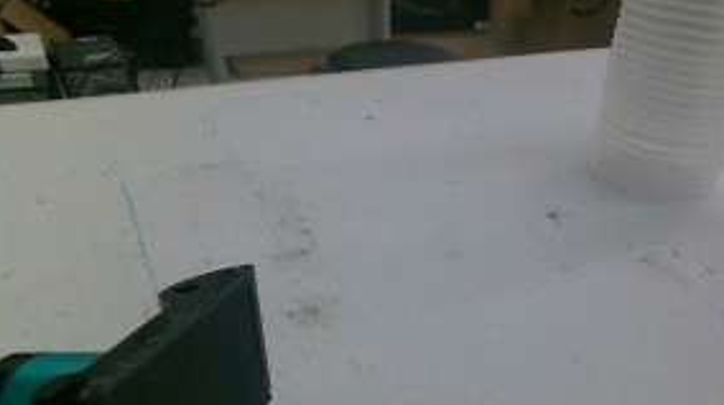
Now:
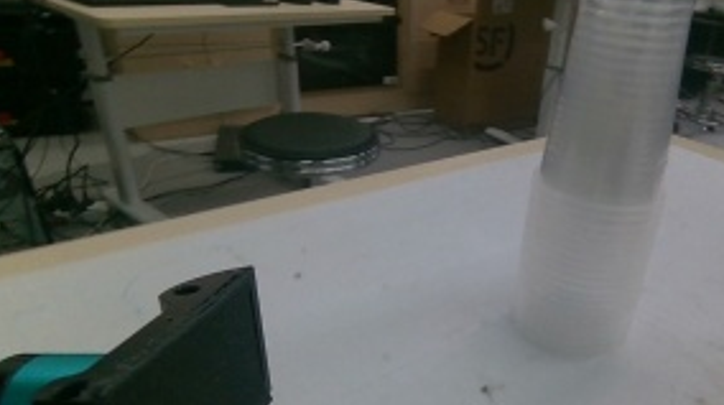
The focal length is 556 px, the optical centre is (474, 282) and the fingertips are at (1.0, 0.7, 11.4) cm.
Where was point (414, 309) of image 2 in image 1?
[484, 150]
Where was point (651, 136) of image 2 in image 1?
out of view
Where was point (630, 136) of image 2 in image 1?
out of view
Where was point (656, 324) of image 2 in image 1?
out of view
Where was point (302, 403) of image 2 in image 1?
[363, 208]
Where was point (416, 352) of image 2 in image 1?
[483, 181]
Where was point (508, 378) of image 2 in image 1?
[578, 209]
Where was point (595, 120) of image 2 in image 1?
out of view
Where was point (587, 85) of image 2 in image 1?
out of view
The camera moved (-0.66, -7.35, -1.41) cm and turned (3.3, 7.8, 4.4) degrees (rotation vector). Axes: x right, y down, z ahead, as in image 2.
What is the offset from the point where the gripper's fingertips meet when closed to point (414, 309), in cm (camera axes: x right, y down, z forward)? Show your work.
Same point in image 1: (484, 150)
Lens distortion: small
Corrected for the turn = (484, 150) rotated by (-3.3, -7.8, -4.4) degrees = (399, 185)
Parallax in y = 185 - 309 = -124 px
Pixels from centre = 185 - 282 = -97 px
Depth = (focal length × move down - pixels from centre × move ahead) / parallax = (556 × (-7.35) - (-97) × (-1.41)) / (-124) = (-4086.6 - 136.77) / (-124) = -4223.37 / (-124) = 34.1 cm
Right of the camera = (x - centre x) × depth / focal length = (414 - 474) × 34.1 / 556 = -3.7 cm
Down from the camera = (y - centre y) × depth / focal length = (309 - 282) × 34.1 / 556 = 1.7 cm
Offset = (right, down, depth) - fingertips = (-3.7, 1.7, 34.1) - (1.0, 0.7, 11.4) = (-4.7, 1.0, 22.7) cm
Between the fingers? no
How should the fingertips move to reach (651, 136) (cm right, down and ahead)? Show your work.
Same point in image 1: out of view, so can't triangulate
Depth ≈ 25.9 cm
Right of the camera = (x - centre x) × depth / focal length = (651 - 474) × 25.9 / 556 = 8.2 cm
Down from the camera = (y - centre y) × depth / focal length = (136 - 282) × 25.9 / 556 = -6.8 cm
Offset = (right, down, depth) - fingertips = (8.2, -6.8, 25.9) - (1.0, 0.7, 11.4) = (7.2, -7.5, 14.5) cm
Between the fingers? no
